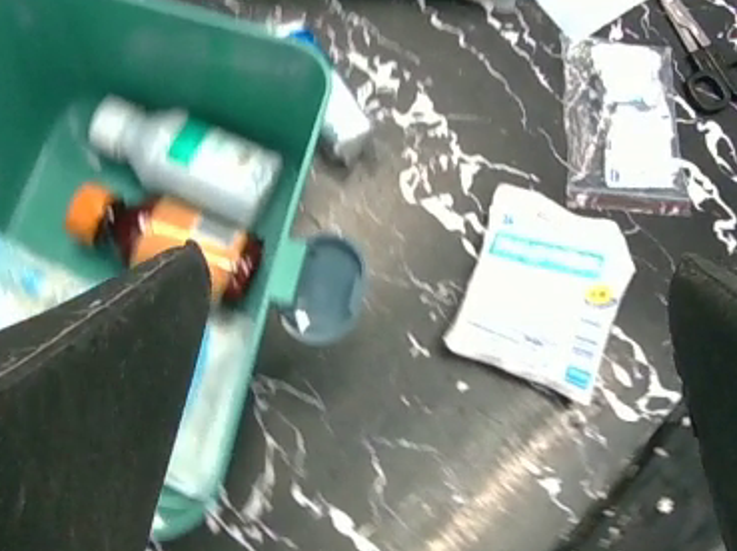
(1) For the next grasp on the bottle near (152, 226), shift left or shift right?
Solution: Left.
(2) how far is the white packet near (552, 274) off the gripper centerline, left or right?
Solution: Right: 65 mm.
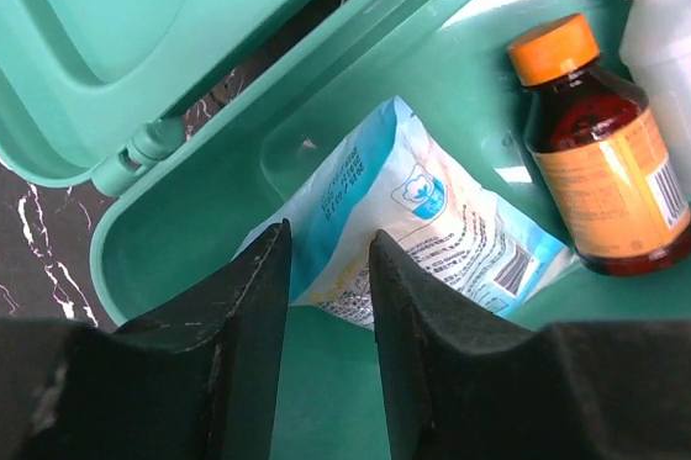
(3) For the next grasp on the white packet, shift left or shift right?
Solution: Right.
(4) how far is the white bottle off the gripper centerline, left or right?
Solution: Right: 117 mm.
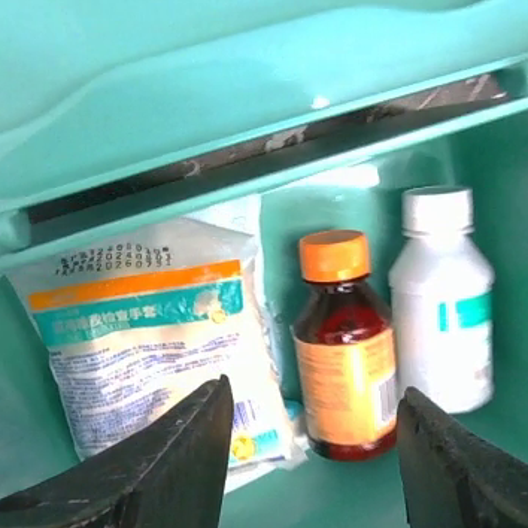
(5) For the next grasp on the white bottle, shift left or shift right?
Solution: Right.
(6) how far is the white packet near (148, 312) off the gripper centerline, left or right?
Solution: Left: 62 mm.
